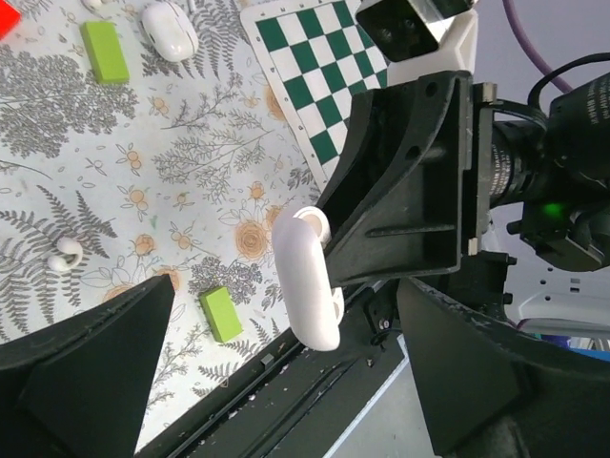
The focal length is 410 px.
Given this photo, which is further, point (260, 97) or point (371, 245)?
point (260, 97)

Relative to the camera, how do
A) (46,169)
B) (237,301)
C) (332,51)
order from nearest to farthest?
(46,169)
(237,301)
(332,51)

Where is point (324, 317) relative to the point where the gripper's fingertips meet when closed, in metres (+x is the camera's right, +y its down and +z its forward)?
(0.016, 0.018, 0.029)

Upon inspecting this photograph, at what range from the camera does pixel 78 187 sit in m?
0.332

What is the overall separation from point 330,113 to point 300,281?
41.1cm

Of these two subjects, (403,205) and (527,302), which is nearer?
(403,205)

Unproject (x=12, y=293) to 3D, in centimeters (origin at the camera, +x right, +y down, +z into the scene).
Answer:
(-21.8, 4.8, 29.3)

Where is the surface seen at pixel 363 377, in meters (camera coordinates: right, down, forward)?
(0.075, 0.190, 0.525)

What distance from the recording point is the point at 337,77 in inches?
22.12

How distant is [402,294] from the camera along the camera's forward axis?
0.146 metres

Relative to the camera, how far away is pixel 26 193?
307 mm

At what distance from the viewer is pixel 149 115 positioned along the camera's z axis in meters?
0.380

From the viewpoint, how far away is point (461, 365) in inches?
3.79

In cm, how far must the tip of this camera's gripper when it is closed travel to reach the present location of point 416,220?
10.0

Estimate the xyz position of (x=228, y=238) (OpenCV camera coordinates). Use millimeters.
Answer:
(-80, 9, 421)

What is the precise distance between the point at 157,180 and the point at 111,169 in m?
0.042

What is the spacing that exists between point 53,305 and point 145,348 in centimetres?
24.3

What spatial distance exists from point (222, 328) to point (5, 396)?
0.340 meters

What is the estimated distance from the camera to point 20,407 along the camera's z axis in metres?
0.064

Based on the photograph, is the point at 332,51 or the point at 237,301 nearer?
the point at 237,301

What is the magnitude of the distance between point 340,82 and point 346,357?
36.4 centimetres

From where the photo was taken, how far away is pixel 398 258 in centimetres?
21.8

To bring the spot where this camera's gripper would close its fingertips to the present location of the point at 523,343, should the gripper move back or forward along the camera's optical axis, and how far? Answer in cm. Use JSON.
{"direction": "back", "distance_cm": 6.0}

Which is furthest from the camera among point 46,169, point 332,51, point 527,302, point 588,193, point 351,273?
point 332,51

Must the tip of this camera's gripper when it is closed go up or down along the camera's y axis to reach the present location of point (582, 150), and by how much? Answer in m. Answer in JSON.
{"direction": "up", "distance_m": 0.064}

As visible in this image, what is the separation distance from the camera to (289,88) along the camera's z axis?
501 millimetres

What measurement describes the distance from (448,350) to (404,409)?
53.1 cm
